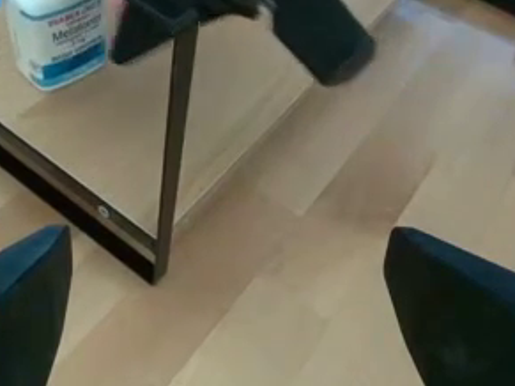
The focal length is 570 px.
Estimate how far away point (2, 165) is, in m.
0.36
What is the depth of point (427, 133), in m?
0.41
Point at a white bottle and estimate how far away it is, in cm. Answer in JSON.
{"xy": [55, 2], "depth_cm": 30.2}
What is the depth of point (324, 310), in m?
0.32
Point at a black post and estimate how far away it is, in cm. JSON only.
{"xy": [184, 39], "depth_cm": 18.4}
